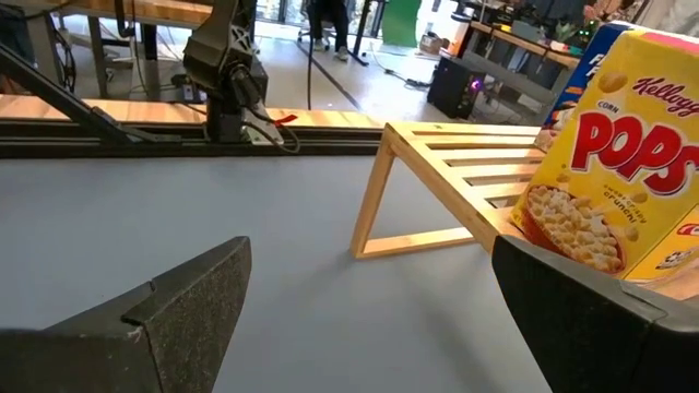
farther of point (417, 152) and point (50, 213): point (50, 213)
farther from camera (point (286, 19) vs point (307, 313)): point (286, 19)
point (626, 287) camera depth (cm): 7
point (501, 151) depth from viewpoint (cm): 33
